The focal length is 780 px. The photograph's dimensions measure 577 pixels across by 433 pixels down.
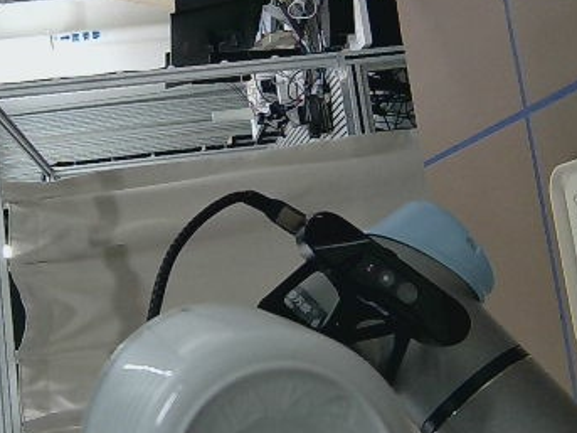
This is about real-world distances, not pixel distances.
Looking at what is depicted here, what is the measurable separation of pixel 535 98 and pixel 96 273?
121.4 centimetres

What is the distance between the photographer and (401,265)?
1.278 feet

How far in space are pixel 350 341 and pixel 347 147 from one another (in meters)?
1.585

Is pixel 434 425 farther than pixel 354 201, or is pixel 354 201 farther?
pixel 354 201

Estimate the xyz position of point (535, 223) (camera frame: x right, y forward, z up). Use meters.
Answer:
(0.308, 1.013, -0.008)

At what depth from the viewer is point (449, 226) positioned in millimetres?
475

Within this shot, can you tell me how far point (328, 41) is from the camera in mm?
2142

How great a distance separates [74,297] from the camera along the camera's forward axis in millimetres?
1859

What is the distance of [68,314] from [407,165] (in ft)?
3.002

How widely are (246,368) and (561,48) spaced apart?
739 millimetres

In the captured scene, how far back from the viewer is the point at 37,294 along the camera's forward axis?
6.072 ft

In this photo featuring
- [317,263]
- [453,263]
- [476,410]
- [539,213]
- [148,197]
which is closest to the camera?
[317,263]

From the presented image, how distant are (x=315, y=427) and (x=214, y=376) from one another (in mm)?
41

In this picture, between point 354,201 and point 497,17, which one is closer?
point 497,17

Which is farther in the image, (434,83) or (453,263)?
(434,83)

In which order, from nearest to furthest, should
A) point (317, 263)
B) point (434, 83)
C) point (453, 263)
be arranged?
point (317, 263)
point (453, 263)
point (434, 83)

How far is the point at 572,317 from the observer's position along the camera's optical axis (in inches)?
36.85

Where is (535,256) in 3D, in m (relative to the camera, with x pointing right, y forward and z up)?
(0.311, 1.024, -0.050)

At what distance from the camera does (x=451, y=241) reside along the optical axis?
464mm

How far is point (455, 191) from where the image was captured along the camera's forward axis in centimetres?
126.3

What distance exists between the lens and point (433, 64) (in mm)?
1281

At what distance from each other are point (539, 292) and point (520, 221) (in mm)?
94

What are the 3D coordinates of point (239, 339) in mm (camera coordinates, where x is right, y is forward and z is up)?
(-18, 289, -45)
